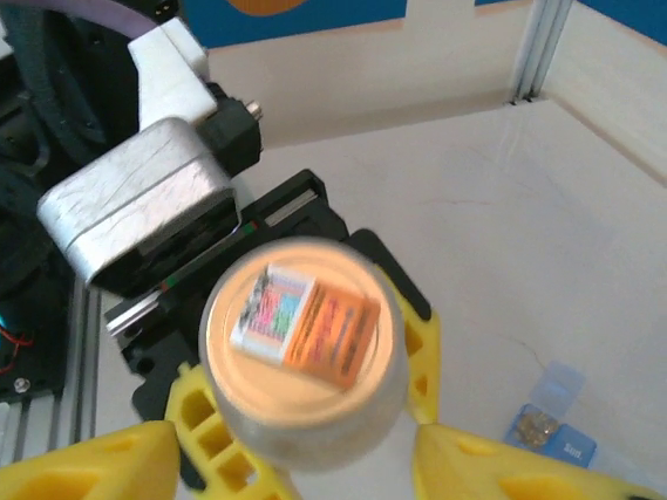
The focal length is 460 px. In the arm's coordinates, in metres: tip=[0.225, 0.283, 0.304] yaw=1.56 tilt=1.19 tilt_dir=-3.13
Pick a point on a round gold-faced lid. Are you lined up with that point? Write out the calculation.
Round gold-faced lid: pixel (277, 394)
Spot straight below the gripper: (296, 444)
Error right in the picture: about -0.003 m
Error up in the picture: about 0.003 m
Picture right, in the arm's axes = (cos(yaw), sin(yaw)) = (cos(1.56), sin(1.56)) = (0.011, 1.000)
Picture up, in the arm's axes = (-sin(yaw), cos(yaw)) = (-1.000, 0.011)
Move = error right * picture right + error up * picture up = -0.003 * (0.011, 1.000) + 0.003 * (-1.000, 0.011) = (-0.003, -0.003) m
Goal = tip + move = (0.225, 0.283) + (-0.003, -0.003) = (0.222, 0.280) m
Length of the move = sqrt((-0.003)^2 + (-0.003)^2) = 0.004 m
Lined up (within 0.02 m)? 0.004 < 0.02, so yes
